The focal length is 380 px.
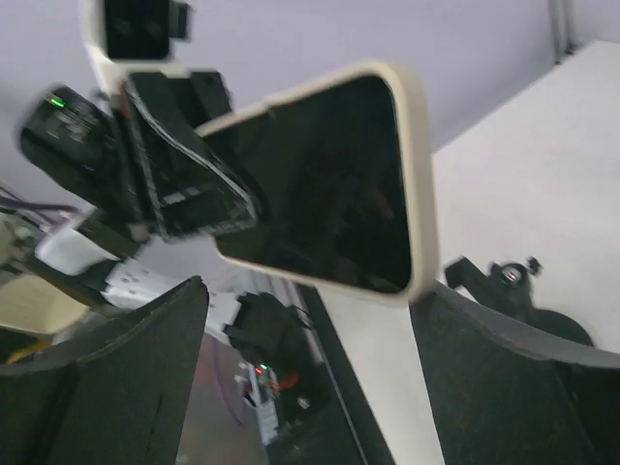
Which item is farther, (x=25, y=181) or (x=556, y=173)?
(x=25, y=181)

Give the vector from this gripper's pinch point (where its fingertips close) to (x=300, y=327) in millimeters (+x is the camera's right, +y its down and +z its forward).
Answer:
(-16, 128, 462)

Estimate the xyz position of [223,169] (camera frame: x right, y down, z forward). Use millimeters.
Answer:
(-43, -34, 185)

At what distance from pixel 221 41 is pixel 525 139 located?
54.5cm

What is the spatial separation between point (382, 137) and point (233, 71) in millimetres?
611

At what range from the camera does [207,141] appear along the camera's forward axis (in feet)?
0.649

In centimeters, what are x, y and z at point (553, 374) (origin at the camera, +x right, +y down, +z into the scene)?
(3.9, 2.2, 6.0)

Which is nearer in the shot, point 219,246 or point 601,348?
point 219,246

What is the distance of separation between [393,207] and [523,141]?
666 mm

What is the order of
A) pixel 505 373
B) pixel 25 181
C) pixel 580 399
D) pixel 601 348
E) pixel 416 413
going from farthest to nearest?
pixel 25 181
pixel 416 413
pixel 601 348
pixel 505 373
pixel 580 399

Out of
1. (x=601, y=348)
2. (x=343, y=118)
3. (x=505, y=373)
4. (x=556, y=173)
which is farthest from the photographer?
(x=556, y=173)

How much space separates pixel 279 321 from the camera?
20.77 inches

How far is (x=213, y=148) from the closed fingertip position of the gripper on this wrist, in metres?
0.092

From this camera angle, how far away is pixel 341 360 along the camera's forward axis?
1.868 feet

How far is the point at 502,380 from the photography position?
7.7cm

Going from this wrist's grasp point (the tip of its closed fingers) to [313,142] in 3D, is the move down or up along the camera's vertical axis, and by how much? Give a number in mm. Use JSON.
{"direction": "up", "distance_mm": 52}

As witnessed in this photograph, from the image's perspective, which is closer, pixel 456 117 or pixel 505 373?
pixel 505 373

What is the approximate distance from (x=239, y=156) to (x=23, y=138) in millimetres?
171

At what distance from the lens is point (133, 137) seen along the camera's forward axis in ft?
0.720

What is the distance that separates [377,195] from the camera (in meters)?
0.116

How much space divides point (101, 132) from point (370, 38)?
561mm

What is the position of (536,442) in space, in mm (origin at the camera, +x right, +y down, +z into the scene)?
(41, 37, 68)

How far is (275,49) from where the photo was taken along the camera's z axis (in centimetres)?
64.3

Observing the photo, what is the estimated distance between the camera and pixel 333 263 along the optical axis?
0.144 metres

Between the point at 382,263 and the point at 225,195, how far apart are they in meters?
0.099

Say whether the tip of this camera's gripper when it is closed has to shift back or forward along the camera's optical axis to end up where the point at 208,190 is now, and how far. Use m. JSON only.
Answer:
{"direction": "forward", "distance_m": 0.051}

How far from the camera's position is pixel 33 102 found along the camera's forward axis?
57.7cm
